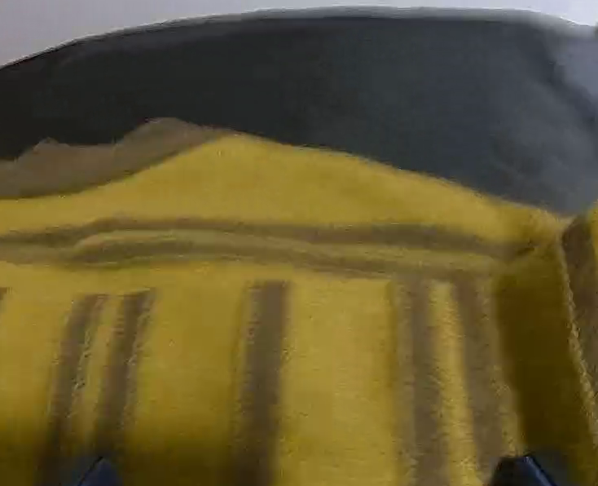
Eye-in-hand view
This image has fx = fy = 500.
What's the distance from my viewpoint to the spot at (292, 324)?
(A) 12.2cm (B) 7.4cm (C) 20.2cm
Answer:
(A) 12.2cm
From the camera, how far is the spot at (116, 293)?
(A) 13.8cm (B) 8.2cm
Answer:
(A) 13.8cm
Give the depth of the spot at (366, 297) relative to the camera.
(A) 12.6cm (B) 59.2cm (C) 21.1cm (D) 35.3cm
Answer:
(A) 12.6cm
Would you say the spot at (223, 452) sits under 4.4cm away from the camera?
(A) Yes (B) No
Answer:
(B) No
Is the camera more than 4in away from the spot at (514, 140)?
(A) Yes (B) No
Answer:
(A) Yes
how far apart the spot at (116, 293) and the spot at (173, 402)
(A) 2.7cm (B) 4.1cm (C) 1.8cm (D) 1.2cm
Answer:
(B) 4.1cm
